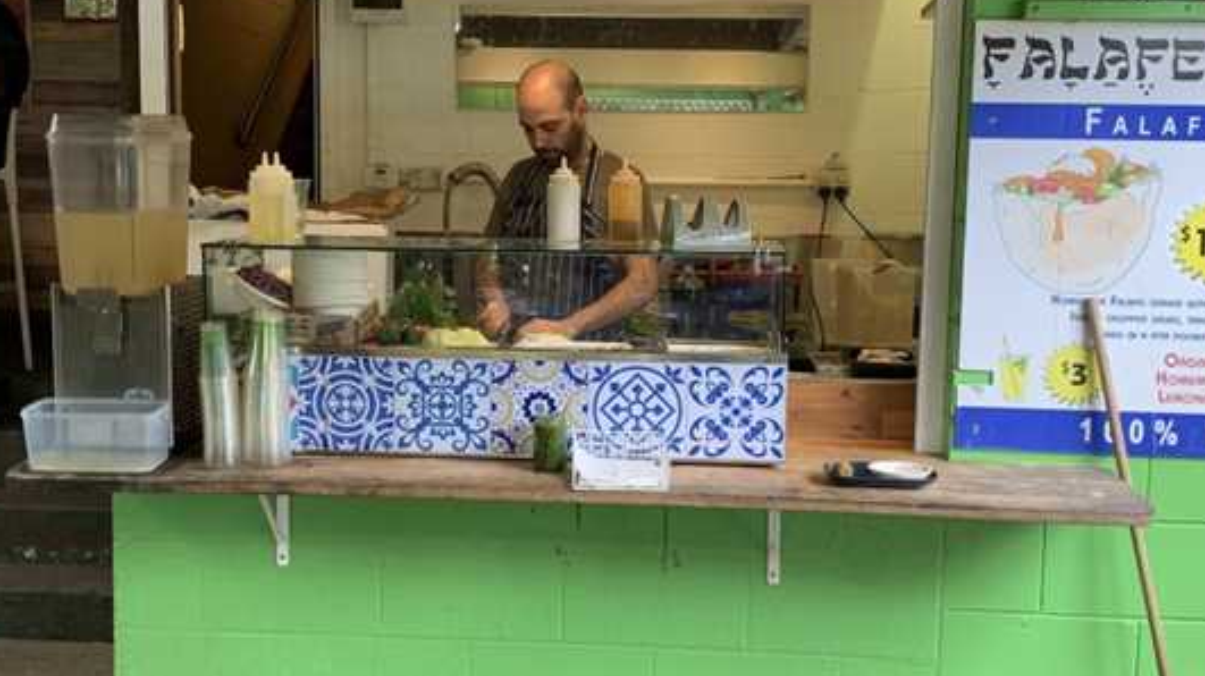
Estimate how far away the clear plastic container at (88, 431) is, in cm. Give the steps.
Edges: (23, 436), (173, 436)
Actual size ~ 34.6 cm
Apparent size = 173 - 23 = 150 px
Focal length ~ 1340 px
Depth = focal length * actual size / apparent size = 1340 * 34.6 / 150 = 309.1 cm
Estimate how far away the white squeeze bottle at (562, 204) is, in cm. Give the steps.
Edges: (564, 159), (564, 250)
Actual size ~ 22.3 cm
Apparent size = 250 - 159 = 91 px
Depth = focal length * actual size / apparent size = 1340 * 22.3 / 91 = 328.4 cm
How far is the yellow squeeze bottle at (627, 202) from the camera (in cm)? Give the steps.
Edges: (629, 162), (625, 243)
Actual size ~ 20.7 cm
Apparent size = sqrt((629 - 625)**2 + (243 - 162)**2) = 81 px
Depth = focal length * actual size / apparent size = 1340 * 20.7 / 81 = 342.4 cm
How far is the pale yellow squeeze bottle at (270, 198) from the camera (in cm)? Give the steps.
Edges: (271, 153), (275, 244)
Actual size ~ 22.4 cm
Apparent size = sqrt((275 - 271)**2 + (244 - 153)**2) = 91 px
Depth = focal length * actual size / apparent size = 1340 * 22.4 / 91 = 329.8 cm
